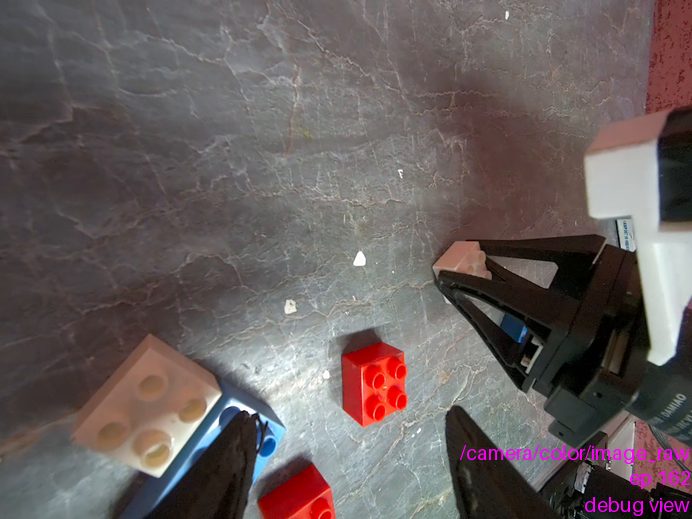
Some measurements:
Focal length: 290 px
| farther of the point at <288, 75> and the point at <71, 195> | the point at <288, 75> |
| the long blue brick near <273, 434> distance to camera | 12.6 cm |
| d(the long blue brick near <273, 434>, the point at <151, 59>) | 14.8 cm |
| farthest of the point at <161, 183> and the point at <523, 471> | the point at <523, 471> |
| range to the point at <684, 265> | 11.8 cm |
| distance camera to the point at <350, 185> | 16.5 cm |
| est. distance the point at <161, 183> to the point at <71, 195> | 2.7 cm |
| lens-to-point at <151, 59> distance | 11.1 cm |
